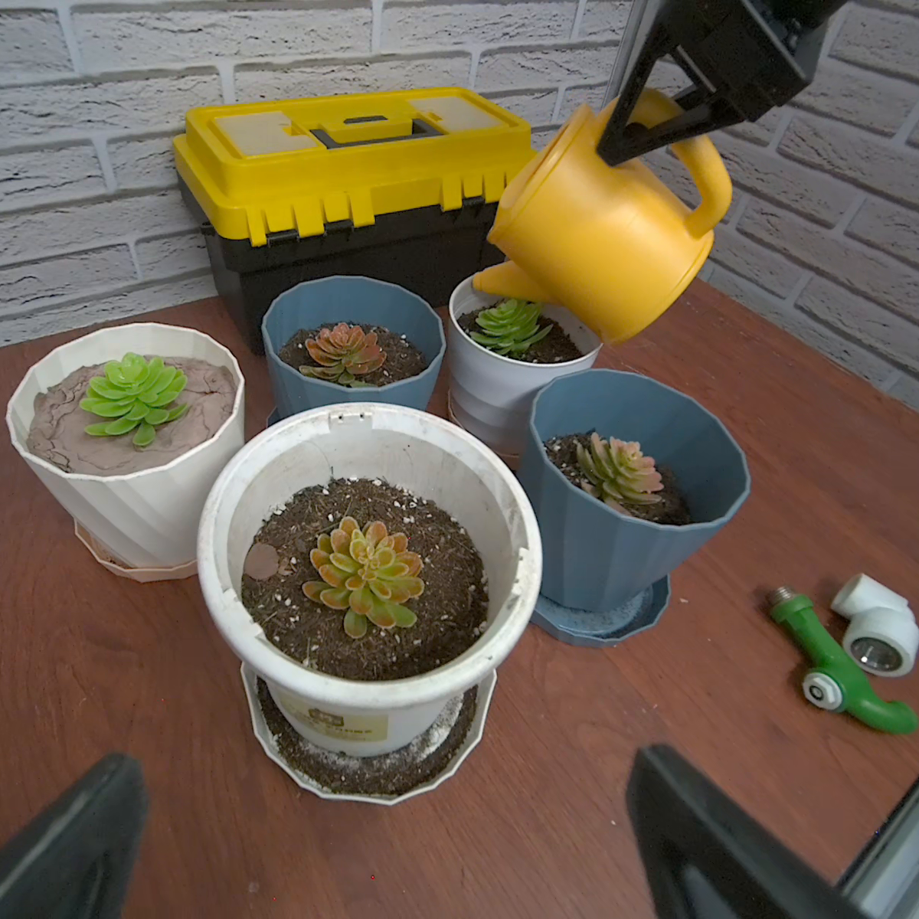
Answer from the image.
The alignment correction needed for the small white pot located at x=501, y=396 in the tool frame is 91 mm right and 50 mm down.
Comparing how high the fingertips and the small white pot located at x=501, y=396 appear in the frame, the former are lower.
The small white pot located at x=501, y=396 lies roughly 357 mm from the fingertips.
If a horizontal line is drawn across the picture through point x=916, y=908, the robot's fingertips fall above it.
